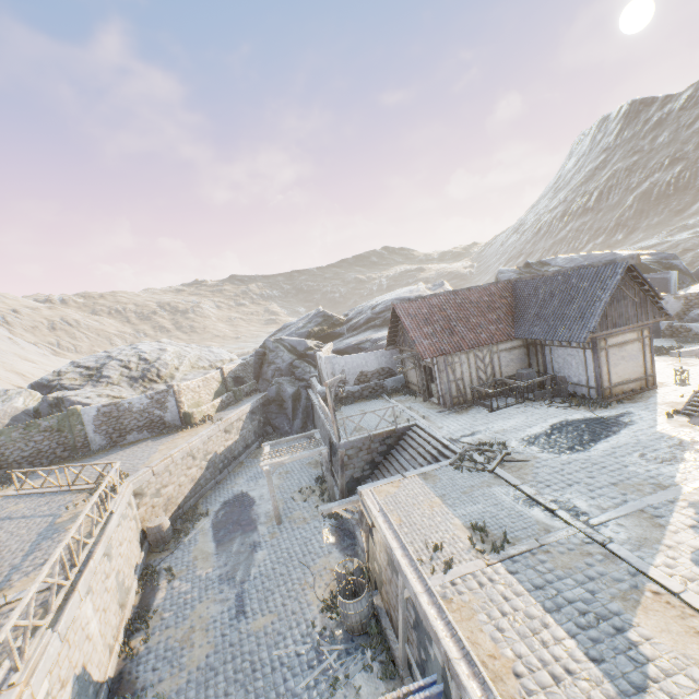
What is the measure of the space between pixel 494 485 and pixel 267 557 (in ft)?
32.1

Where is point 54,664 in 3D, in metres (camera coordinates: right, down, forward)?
(-6.85, 7.30, 8.10)

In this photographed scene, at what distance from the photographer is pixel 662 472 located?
9.90 m

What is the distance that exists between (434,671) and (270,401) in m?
25.3

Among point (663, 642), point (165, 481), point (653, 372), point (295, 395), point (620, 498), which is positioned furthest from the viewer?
point (295, 395)

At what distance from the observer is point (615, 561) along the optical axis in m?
7.30

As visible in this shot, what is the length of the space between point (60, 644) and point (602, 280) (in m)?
21.7

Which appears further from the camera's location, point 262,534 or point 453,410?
point 453,410

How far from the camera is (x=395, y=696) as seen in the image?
5.82 meters

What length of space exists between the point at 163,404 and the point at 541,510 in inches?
940

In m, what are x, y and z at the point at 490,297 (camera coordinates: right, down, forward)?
(8.38, -3.07, 20.70)

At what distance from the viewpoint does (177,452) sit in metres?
19.8

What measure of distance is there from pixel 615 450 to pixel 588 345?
550cm

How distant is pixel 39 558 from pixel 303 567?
8845 mm

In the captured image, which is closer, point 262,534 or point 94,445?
point 262,534

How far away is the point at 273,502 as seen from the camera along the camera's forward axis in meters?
16.5

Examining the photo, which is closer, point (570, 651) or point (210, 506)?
point (570, 651)

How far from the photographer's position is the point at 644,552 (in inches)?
291

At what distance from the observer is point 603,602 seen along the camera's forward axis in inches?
255

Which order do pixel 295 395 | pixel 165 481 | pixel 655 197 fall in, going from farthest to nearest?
pixel 655 197, pixel 295 395, pixel 165 481

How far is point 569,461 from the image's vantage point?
11.3 meters

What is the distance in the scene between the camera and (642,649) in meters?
5.60

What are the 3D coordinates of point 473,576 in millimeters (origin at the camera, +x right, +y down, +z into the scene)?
(2703, 4942, 7621)
